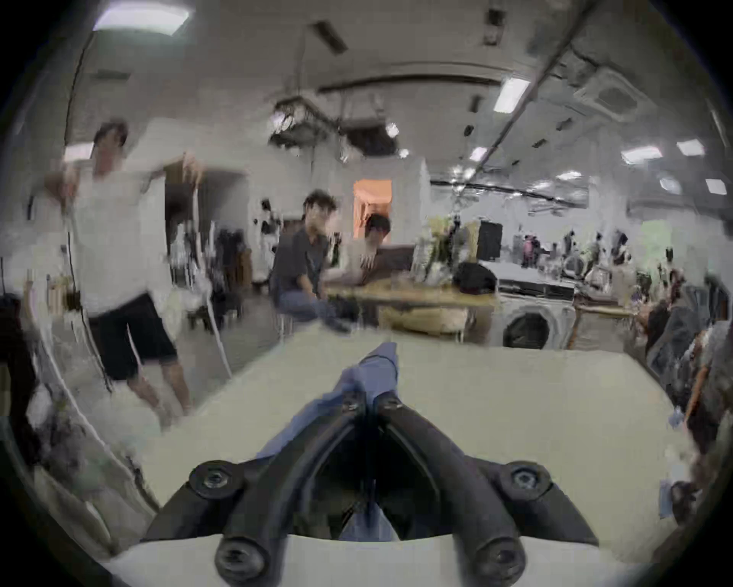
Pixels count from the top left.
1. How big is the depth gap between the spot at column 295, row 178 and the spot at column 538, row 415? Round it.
468 cm
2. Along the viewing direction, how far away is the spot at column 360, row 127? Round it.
399 cm
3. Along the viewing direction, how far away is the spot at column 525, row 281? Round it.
112 cm
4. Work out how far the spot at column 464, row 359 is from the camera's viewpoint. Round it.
91 cm
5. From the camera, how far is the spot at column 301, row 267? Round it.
149 cm
